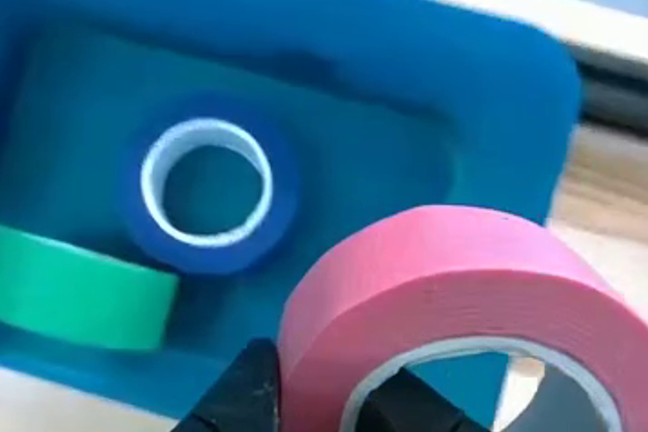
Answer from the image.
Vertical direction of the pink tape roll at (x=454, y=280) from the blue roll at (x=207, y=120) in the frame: down
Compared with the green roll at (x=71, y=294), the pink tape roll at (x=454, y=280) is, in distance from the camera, closer.
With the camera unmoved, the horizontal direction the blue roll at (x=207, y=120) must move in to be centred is right.
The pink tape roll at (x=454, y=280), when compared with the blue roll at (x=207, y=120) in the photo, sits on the right.
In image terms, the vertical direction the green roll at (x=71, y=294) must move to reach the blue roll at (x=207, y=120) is up.
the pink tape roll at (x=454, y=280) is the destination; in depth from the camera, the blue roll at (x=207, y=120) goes closer
